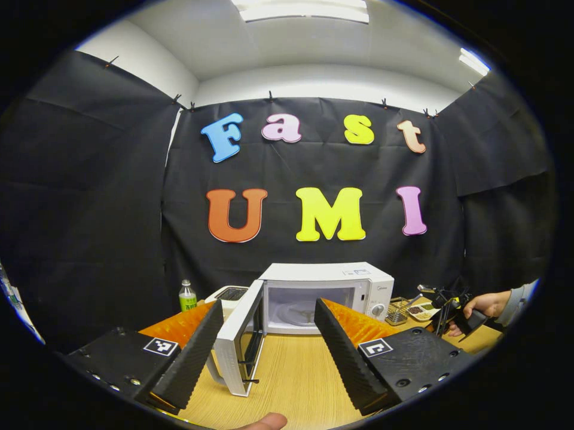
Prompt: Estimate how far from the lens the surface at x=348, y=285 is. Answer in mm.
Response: ~494 millimetres

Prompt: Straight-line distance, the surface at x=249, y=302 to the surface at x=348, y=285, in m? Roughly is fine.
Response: ~0.30 metres

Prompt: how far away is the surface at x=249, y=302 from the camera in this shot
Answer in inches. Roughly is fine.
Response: ~13 inches

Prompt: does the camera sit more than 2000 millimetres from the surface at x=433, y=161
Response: No

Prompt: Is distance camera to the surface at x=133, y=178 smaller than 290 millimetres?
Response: No

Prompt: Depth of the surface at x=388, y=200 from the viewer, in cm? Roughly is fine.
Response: ~89 centimetres

